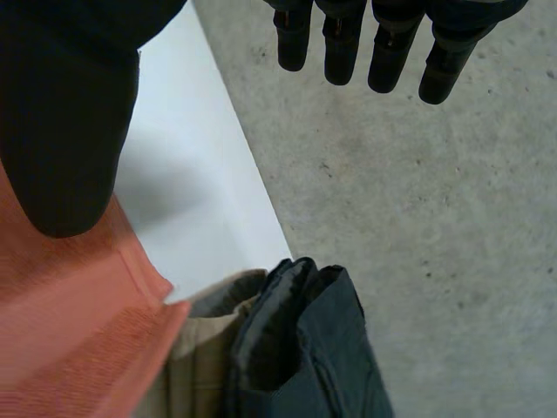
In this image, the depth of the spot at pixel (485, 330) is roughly 57.9 cm.
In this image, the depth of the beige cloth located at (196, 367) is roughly 18.7 cm.
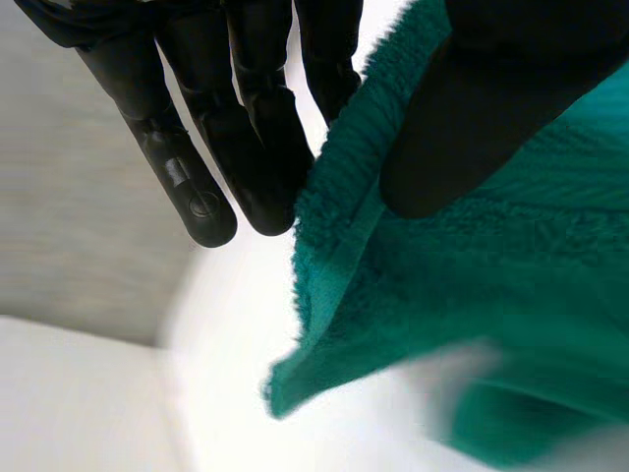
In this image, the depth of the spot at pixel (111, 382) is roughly 51.8 cm.
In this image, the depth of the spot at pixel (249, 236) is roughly 49.4 cm.
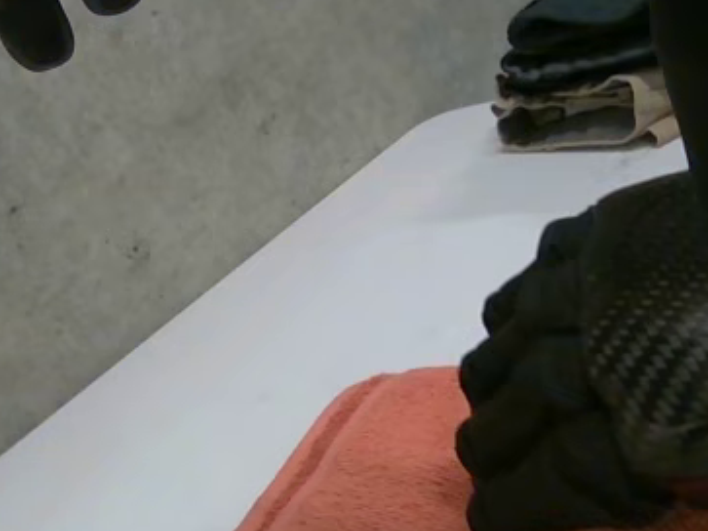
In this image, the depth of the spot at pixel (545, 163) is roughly 64.6 cm.
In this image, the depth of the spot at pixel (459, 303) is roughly 49.5 cm.
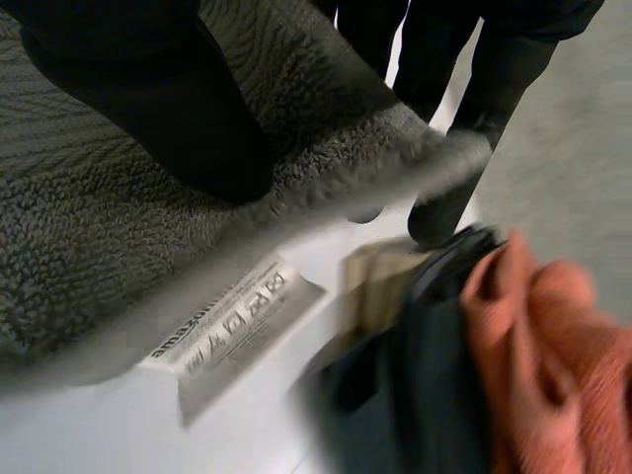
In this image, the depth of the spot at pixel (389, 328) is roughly 25.0 cm.
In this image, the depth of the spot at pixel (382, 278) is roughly 27.0 cm.
